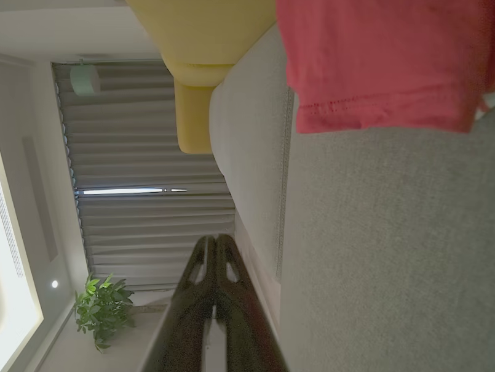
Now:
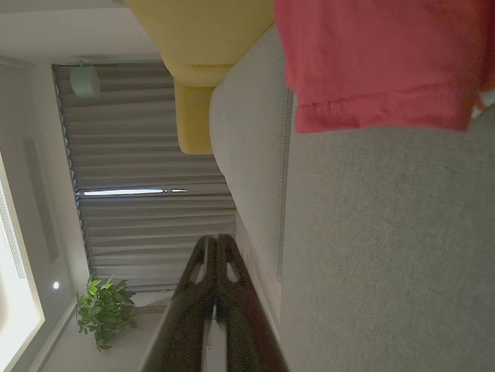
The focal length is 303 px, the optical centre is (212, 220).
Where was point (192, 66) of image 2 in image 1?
[192, 66]
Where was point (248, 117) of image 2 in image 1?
[248, 117]
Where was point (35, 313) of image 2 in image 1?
[34, 312]
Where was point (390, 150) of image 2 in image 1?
[392, 151]
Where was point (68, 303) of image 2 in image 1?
[67, 302]
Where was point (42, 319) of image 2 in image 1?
[41, 318]
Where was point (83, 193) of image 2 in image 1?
[82, 192]
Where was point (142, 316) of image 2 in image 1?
[141, 316]
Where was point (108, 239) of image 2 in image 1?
[107, 238]
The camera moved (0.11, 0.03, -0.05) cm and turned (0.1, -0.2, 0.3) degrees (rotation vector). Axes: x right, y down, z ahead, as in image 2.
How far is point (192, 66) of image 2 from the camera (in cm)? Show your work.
Match in image 1: (192, 66)
Lens distortion: small
Corrected for the turn = (192, 66) rotated by (-0.1, 0.2, -0.3) degrees = (192, 67)
Parallax in y = 67 - 66 = 1 px, too small to triangulate
Depth ≈ 151.1 cm
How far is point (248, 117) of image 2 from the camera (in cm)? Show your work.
Match in image 1: (248, 117)
Lens distortion: small
Corrected for the turn = (248, 117) rotated by (-0.1, 0.2, -0.3) degrees = (249, 117)
Parallax in x = 249 - 248 = 1 px, too small to triangulate
Depth ≈ 75.5 cm
